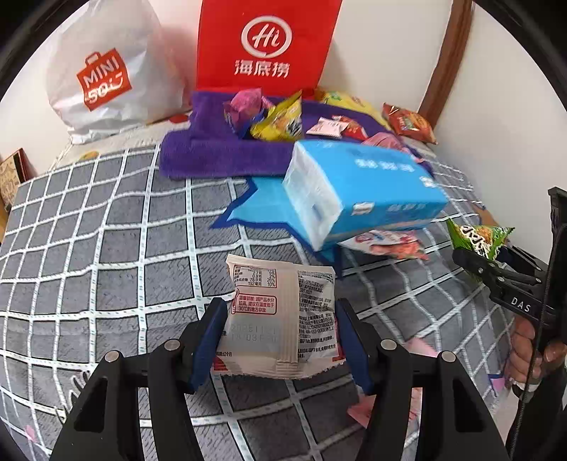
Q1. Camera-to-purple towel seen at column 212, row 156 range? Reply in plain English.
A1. Depth: 18.8 cm.

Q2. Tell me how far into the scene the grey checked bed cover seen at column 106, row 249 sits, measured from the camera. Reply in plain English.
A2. Maybe 13.8 cm.

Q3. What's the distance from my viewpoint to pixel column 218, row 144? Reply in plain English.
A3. The depth is 18.5 cm.

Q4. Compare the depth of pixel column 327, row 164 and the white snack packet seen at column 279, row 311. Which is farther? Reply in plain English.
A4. Pixel column 327, row 164 is further.

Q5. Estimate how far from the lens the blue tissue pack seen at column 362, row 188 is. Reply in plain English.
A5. Roughly 14.6 cm from the viewpoint.

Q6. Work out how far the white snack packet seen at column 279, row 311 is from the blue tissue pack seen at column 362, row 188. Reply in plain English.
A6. Around 10.5 cm, point to point.

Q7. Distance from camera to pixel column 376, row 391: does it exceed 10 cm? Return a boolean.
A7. false

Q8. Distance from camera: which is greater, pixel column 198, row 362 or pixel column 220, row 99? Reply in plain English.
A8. Looks like pixel column 220, row 99.

